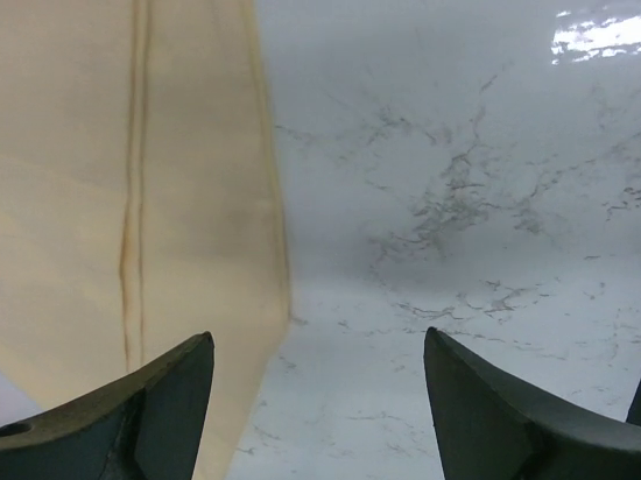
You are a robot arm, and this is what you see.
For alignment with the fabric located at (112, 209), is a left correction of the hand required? Yes
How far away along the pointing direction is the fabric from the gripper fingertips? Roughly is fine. 6 cm
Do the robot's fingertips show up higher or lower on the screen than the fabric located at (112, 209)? Lower
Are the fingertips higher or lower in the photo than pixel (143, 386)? Higher
